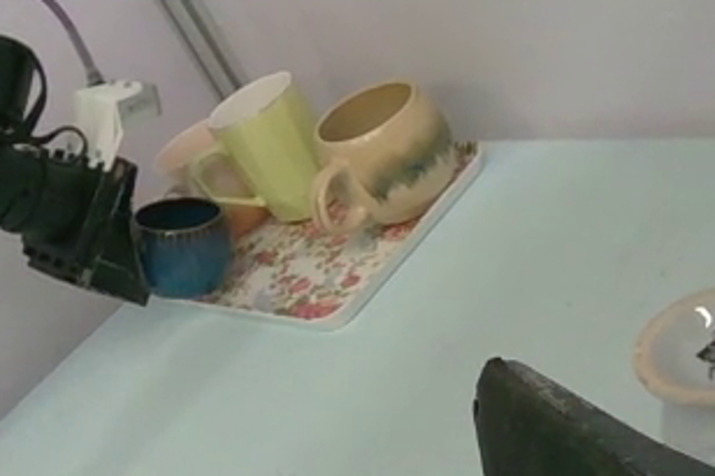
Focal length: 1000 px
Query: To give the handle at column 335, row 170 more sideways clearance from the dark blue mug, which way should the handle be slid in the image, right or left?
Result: Right.
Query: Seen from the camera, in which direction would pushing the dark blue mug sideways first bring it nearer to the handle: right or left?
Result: Right.
